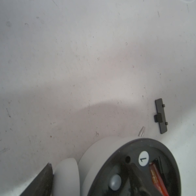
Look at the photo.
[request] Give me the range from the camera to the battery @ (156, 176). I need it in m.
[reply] ~0.11 metres.
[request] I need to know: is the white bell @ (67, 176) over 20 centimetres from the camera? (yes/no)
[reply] No.
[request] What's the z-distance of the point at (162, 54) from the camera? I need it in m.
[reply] ~0.22 metres.
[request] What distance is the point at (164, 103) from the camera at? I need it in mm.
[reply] ~212 millimetres.
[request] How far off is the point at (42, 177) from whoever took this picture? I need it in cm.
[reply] ~7 centimetres.
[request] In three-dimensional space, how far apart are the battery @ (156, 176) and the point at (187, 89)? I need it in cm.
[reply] ~20 centimetres.
